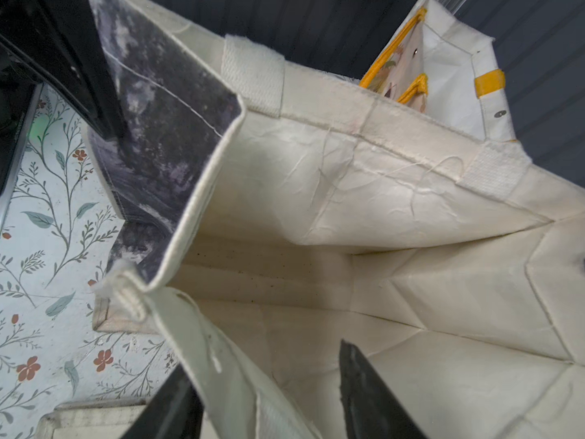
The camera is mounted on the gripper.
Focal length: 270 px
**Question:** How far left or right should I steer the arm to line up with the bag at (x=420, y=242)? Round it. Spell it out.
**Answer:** right: twelve centimetres

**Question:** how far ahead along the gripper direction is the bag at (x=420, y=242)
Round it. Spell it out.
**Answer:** thirteen centimetres

